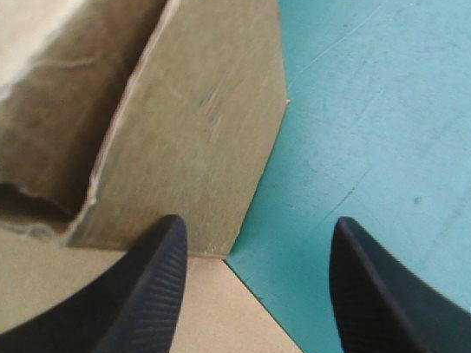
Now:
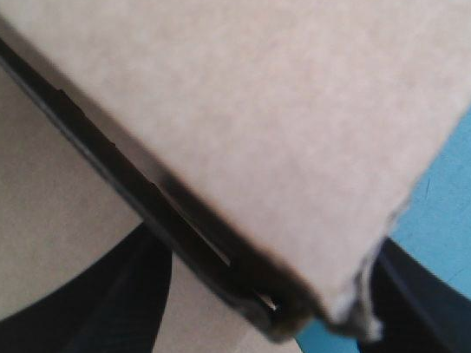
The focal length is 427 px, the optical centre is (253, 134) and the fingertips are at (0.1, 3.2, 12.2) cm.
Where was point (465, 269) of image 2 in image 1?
[369, 171]
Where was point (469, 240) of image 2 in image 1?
[369, 144]
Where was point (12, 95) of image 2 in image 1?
out of view
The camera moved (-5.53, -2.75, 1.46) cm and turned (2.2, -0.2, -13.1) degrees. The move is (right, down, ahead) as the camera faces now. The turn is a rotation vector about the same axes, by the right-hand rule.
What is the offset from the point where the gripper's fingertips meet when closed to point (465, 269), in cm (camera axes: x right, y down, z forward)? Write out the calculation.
In image 1: (369, 171)
Lens distortion: small
Corrected for the turn = (369, 171) rotated by (-2.2, 0.2, 13.1) degrees = (358, 213)
Shift in x = 358 − 465 = -107 px
Pixels from centre = 358 − 253 = 105 px
Depth = (focal length × move right − pixels from centre × move ahead) / shift = (427 × (-5.53) − 105 × 1.46) / (-107) = (-2361.31 − 153.3) / (-107) = -2514.61 / (-107) = 23.5 cm
Right of the camera ≈ 11.5 cm
Down from the camera ≈ 7.3 cm
Offset = (right, down, depth) − fingertips = (11.5, 7.3, 23.5) − (0.1, 3.2, 12.2) = (11.4, 4.1, 11.3) cm
Between the fingers? no
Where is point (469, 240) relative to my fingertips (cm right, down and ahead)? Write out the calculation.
In image 1: (369, 144)
Lens distortion: small
Corrected for the turn = (369, 144) rotated by (-2.2, 0.2, 13.1) degrees = (364, 187)
Shift in x = 364 − 469 = -105 px
Pixels from centre = 364 − 253 = 111 px
Depth = (focal length × move right − pixels from centre × move ahead) / shift = (427 × (-5.53) − 111 × 1.46) / (-105) = (-2361.31 − 162.06) / (-105) = -2523.37 / (-105) = 24.0 cm
Right of the camera ≈ 12.0 cm
Down from the camera ≈ 5.9 cm
Offset = (right, down, depth) − fingertips = (12.0, 5.9, 24.0) − (0.1, 3.2, 12.2) = (11.9, 2.7, 11.8) cm
Between the fingers? no
